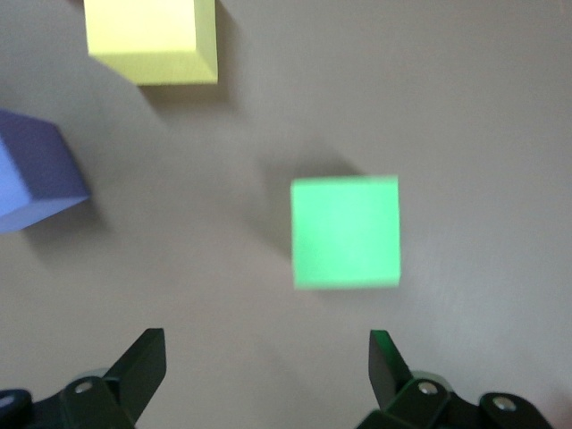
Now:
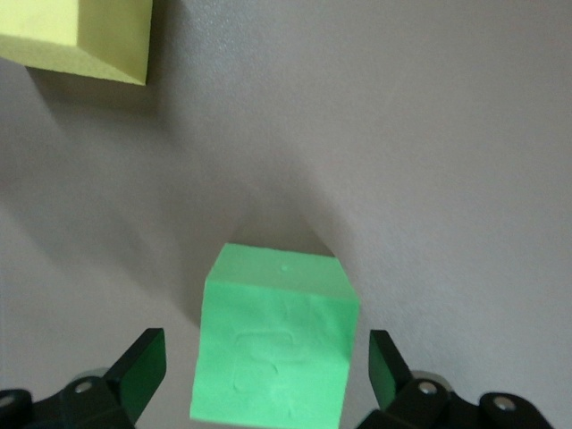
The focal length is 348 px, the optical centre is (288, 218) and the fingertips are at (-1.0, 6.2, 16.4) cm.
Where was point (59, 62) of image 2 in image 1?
[168, 71]
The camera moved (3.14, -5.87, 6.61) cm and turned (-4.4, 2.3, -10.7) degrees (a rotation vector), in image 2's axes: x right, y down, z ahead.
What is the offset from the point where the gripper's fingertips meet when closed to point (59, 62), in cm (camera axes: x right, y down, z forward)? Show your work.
In image 1: (168, 71)
Lens distortion: small
Without the rotation = (168, 71) rotated by (4.4, -2.3, 10.7) degrees = (181, 14)
Parallax in x = 181 - 59 = 122 px
Pixels from centre = 181 - 288 = -107 px
Depth = (focal length × move right - pixels from centre × move ahead) / parallax = (348 × 3.14 - (-107) × 6.61) / 122 = (1092.72 - (-707.27)) / 122 = 1799.99 / 122 = 14.8 cm
Right of the camera ≈ -9.9 cm
Down from the camera ≈ -6.7 cm
From the fingertips = (right, down, depth) - fingertips = (-9.9, -6.7, 14.8) - (-1.0, 6.2, 16.4) = (-8.9, -12.9, -1.6) cm
Would closing now pinch that exact spot? no
